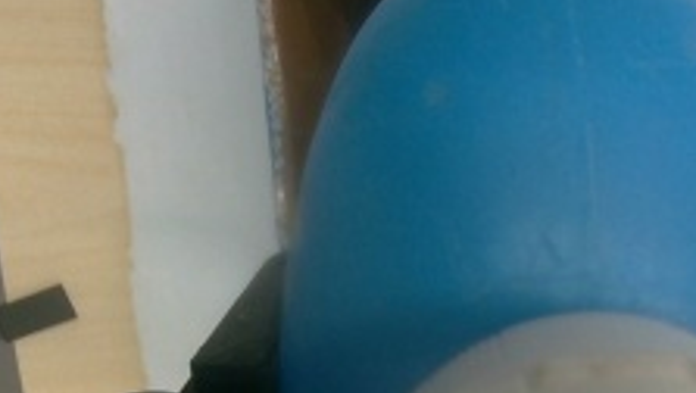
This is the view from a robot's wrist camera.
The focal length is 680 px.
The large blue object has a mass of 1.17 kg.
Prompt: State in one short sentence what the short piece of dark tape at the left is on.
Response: It is on a light wooden surface.

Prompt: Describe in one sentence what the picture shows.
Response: A blurry close-up shows a large, smooth, rounded blue object with a pale curved part at the bottom, beside a whitish strip and a light wooden surface with a piece of dark tape.

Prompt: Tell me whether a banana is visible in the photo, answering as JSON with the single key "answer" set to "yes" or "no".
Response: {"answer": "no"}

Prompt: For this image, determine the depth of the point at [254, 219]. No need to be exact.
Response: 14 inches

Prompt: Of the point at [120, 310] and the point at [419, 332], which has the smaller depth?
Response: The point at [419, 332]

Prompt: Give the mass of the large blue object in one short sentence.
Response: The large blue object has a mass of 1.17 kg.

